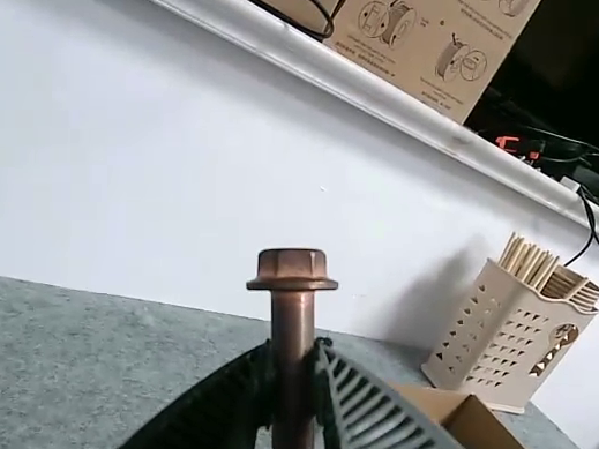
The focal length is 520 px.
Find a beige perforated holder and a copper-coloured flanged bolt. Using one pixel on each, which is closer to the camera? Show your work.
Beige perforated holder: pixel (511, 335), depth ≈ 59.3 cm
Copper-coloured flanged bolt: pixel (292, 344), depth ≈ 11.5 cm
Compare the depths: 11.5 < 59.3
Answer: copper-coloured flanged bolt
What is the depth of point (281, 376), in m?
0.116
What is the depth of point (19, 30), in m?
0.345
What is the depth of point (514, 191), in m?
0.631
